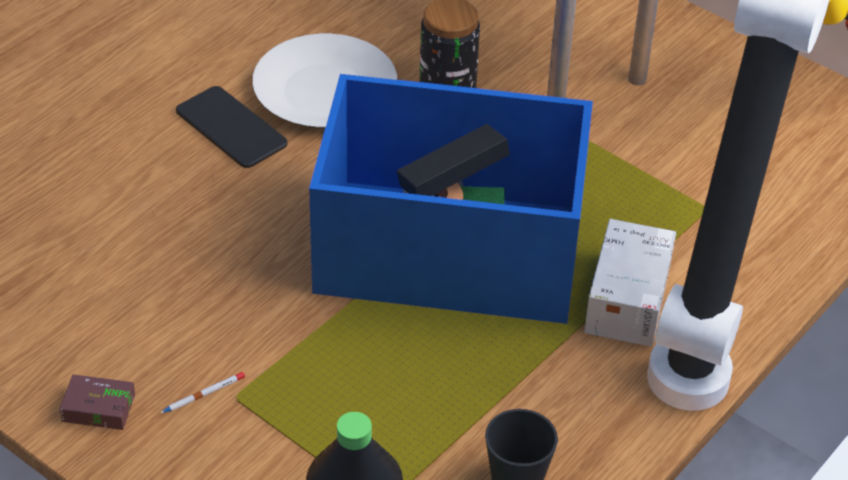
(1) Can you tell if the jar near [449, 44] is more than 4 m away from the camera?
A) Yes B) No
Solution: B)
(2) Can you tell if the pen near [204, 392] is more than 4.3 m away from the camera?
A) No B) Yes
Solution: A)
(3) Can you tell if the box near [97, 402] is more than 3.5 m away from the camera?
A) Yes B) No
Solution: B)
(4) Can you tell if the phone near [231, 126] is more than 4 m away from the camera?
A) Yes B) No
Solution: B)
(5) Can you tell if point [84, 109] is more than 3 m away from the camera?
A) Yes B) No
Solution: B)
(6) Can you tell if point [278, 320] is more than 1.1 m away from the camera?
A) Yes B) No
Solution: A)
